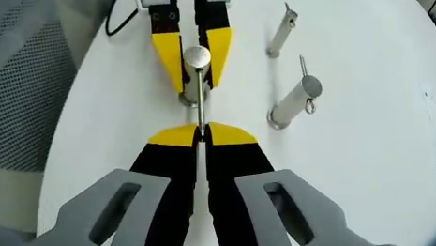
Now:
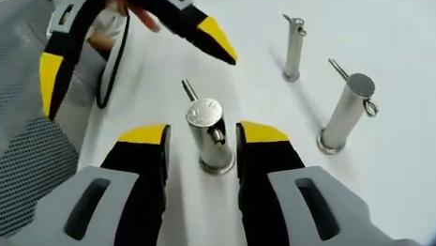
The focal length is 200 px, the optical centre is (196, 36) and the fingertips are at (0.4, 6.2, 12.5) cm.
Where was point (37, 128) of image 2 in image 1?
[50, 32]
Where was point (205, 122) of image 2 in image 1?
[196, 63]
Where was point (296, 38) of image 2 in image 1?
[286, 26]
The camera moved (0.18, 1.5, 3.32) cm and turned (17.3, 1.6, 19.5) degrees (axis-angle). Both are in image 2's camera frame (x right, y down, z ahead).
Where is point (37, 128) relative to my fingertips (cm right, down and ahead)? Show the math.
Match in image 1: (50, 32)
Lens distortion: too large to triangulate
Depth by eye ≈ 14.1 cm
Right of the camera ≈ -16.5 cm
Down from the camera ≈ 9.5 cm
From the fingertips = (right, down, depth) − fingertips = (-16.5, 9.5, 14.1) − (0.4, 6.2, 12.5) = (-16.9, 3.3, 1.6) cm
Would the fingertips close on that exact spot? no
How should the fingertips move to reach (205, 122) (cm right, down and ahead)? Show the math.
Match in image 1: (196, 63)
Lens distortion: small
With the camera's turn undone = (196, 63) rotated by (-17.3, -1.6, -19.5) degrees = (211, 127)
Shift in x = 211 − 205 = 6 px, too small to triangulate
Depth by eye ≈ 8.8 cm
Right of the camera ≈ 0.4 cm
Down from the camera ≈ 4.0 cm
From the fingertips = (right, down, depth) − fingertips = (0.4, 4.0, 8.8) − (0.4, 6.2, 12.5) = (0.0, -2.2, -3.7) cm
Would the fingertips close on that exact spot? no
